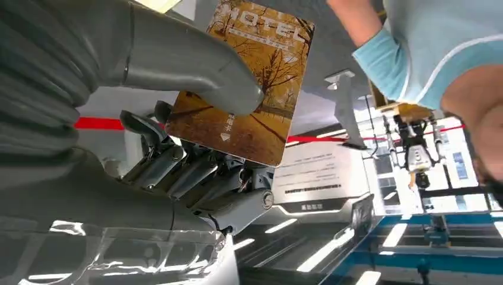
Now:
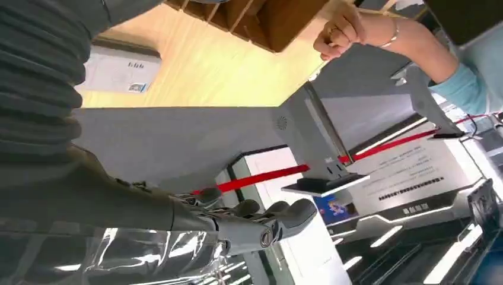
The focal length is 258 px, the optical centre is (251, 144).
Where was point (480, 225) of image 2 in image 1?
[354, 229]
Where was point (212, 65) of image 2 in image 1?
out of view
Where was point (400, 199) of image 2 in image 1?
[302, 196]
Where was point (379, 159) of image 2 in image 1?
[296, 156]
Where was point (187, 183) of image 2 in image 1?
hidden
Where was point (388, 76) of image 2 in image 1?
[323, 77]
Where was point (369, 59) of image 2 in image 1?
[311, 49]
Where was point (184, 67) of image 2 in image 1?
out of view
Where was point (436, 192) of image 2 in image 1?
[332, 196]
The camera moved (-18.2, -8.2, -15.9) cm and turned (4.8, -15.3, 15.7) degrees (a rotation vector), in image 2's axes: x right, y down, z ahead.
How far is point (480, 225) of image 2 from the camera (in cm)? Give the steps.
Match in image 1: (354, 229)
Lens distortion: small
With the camera's turn undone = (354, 229) rotated by (-4.8, 15.3, -15.7) degrees = (479, 223)
Parallax in y = 223 - 225 = -2 px, too small to triangulate
Estimated depth ≈ 350.2 cm
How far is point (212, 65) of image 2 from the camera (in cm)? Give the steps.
Match in image 1: out of view, so can't triangulate
Estimated depth ≈ 48.4 cm
